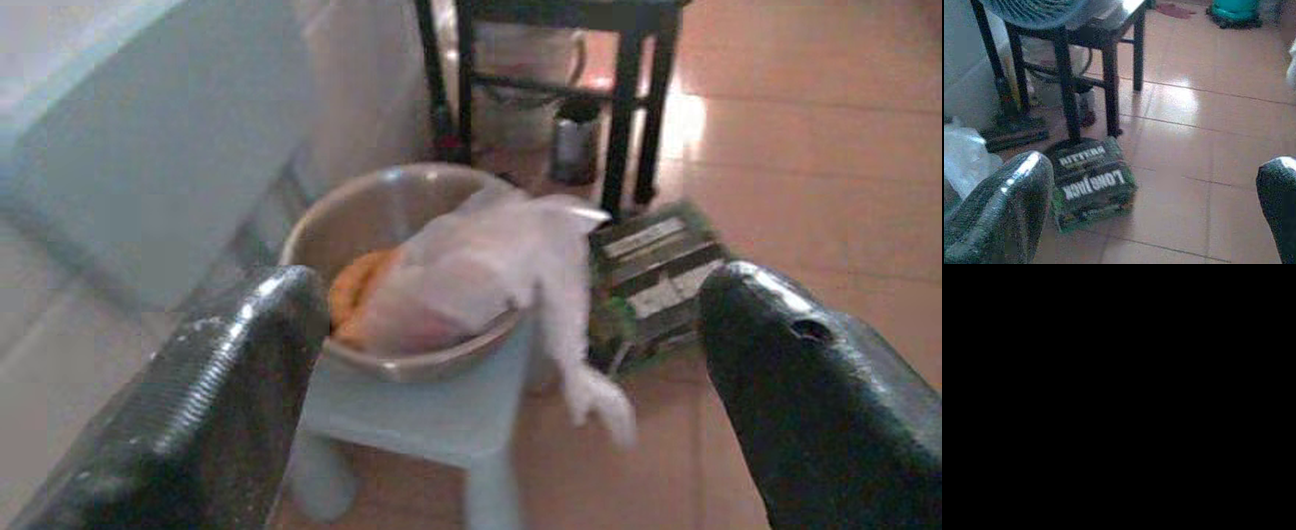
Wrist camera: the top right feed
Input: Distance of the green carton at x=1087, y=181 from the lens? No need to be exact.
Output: Maybe 84 centimeters.
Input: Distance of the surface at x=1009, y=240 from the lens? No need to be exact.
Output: Maybe 7 centimeters.
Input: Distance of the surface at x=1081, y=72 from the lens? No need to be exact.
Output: Maybe 121 centimeters.
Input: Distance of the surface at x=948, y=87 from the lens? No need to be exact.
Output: Maybe 94 centimeters.
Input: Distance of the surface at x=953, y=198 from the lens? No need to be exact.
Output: Maybe 59 centimeters.
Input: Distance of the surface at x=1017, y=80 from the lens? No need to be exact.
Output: Maybe 116 centimeters.
